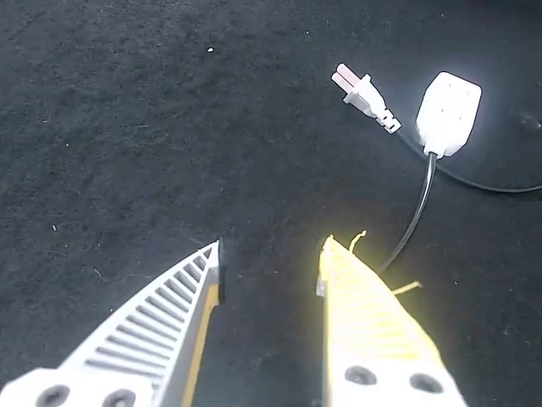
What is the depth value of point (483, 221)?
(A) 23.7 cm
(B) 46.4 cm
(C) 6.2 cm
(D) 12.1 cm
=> A
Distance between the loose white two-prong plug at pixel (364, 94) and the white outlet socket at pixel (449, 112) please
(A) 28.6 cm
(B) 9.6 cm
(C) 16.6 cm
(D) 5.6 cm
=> D
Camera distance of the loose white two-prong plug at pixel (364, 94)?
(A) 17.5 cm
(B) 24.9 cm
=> B
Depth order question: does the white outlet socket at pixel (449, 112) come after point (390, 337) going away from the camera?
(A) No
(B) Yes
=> B
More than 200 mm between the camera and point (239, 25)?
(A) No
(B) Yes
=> B
